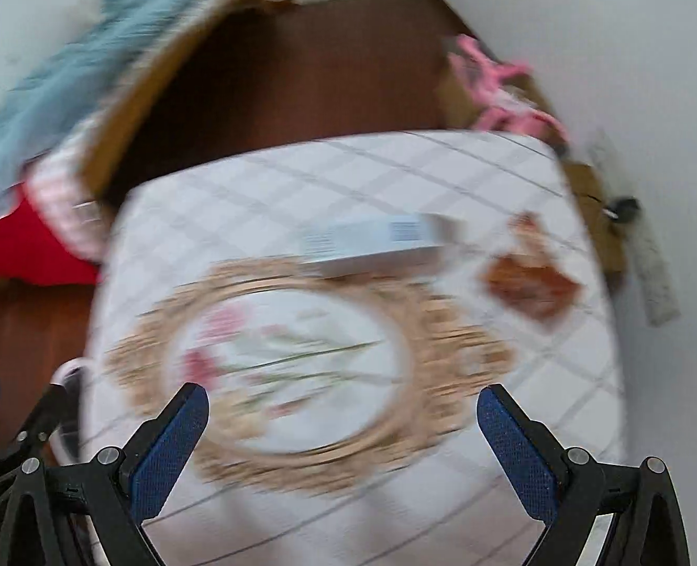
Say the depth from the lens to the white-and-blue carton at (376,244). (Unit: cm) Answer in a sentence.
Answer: Seen from the camera, the white-and-blue carton at (376,244) lies at a depth of 25.3 cm.
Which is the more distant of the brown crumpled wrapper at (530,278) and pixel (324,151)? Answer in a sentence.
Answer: Of the two, the brown crumpled wrapper at (530,278) and pixel (324,151), the farther is pixel (324,151).
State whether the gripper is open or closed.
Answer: Open
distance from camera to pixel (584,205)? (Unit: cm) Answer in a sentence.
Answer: The estimated depth of pixel (584,205) from the camera is 52.3 cm.
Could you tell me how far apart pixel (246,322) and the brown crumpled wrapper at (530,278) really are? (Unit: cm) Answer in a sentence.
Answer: The Euclidean distance from pixel (246,322) to the brown crumpled wrapper at (530,278) measures 24.9 cm.
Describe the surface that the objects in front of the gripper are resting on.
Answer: A white tabletop with a diamond line pattern and a printed floral, ornate-frame design
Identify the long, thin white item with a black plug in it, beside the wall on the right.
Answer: A power strip
